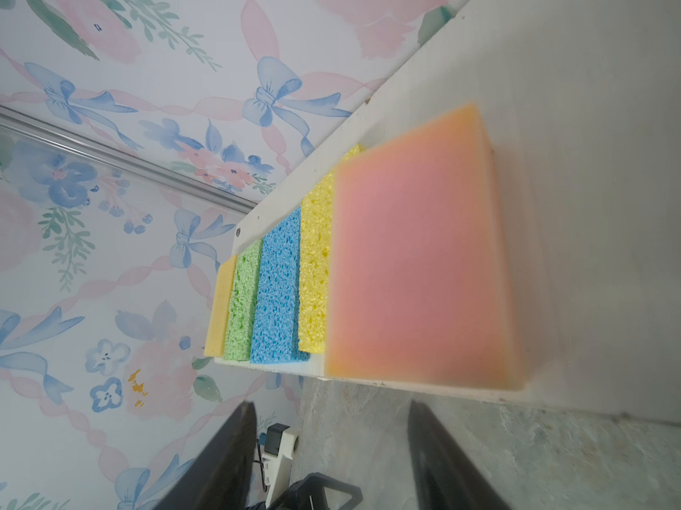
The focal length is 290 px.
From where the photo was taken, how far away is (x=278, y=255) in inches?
10.41

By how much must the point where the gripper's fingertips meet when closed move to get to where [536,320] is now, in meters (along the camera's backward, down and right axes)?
(-0.012, -0.028, 0.075)

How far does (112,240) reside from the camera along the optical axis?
0.63 metres

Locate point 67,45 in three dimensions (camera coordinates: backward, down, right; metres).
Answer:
(-0.393, -0.280, -0.387)

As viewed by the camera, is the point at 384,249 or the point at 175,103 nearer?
the point at 384,249

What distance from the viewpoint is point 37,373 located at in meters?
0.52

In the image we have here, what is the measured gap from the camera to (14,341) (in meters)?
0.51

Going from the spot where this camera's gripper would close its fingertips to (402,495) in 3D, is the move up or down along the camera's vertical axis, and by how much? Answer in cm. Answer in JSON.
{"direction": "down", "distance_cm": 34.3}

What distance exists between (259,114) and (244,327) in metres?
0.35

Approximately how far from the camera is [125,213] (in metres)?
0.65

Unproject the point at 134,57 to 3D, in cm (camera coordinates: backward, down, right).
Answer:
(-39.9, -26.5, -29.4)

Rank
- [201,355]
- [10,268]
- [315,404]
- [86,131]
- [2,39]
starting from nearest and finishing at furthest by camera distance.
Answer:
[2,39] < [10,268] < [86,131] < [201,355] < [315,404]

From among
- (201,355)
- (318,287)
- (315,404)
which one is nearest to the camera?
(318,287)

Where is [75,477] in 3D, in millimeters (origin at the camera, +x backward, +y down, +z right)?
(-544, 412, -522)

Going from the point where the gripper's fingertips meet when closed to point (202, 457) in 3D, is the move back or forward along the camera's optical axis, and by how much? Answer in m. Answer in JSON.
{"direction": "back", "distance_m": 0.024}

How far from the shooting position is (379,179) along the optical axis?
0.14 metres

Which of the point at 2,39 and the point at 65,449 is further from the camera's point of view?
the point at 65,449

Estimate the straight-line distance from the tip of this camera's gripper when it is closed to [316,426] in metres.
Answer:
0.73

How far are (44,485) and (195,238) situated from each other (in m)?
0.53

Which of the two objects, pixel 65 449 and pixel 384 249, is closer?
pixel 384 249

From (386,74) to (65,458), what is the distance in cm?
85.4

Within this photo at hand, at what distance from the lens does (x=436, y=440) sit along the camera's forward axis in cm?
7.4

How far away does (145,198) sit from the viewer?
679 millimetres

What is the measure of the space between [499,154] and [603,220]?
0.162 feet

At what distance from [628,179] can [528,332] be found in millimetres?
56

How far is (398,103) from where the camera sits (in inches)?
7.89

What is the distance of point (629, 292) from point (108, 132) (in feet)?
2.57
